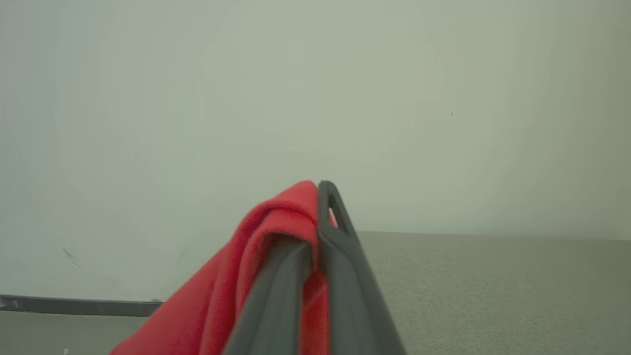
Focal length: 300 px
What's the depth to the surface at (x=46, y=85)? 527mm
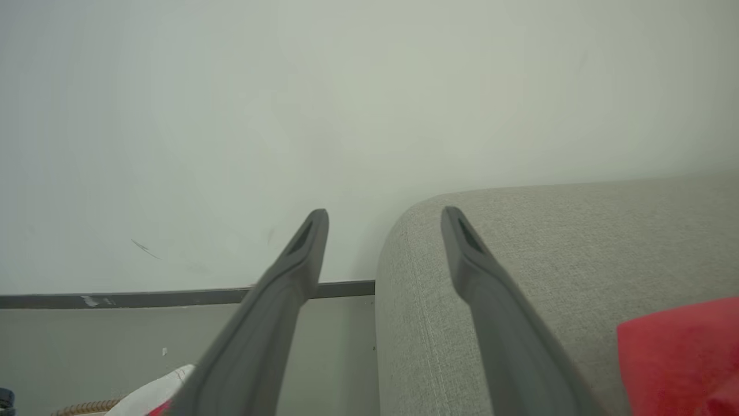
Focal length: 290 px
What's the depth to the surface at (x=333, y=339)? 577mm
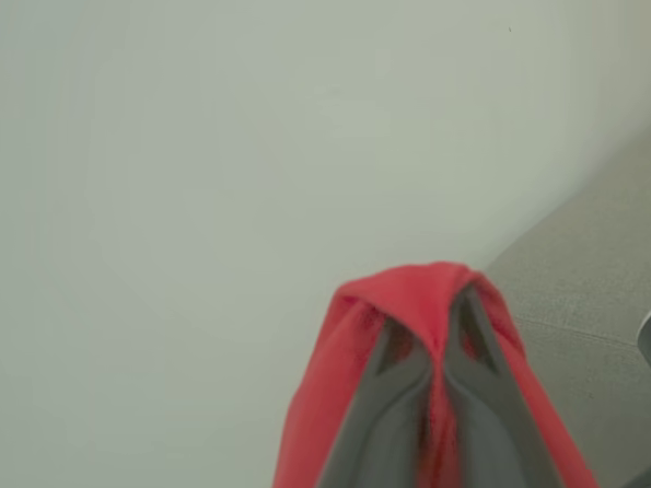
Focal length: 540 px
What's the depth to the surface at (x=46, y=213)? 526mm
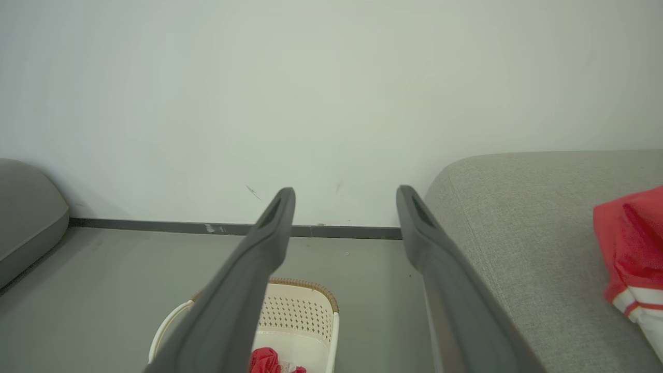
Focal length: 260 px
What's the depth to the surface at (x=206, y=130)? 664mm
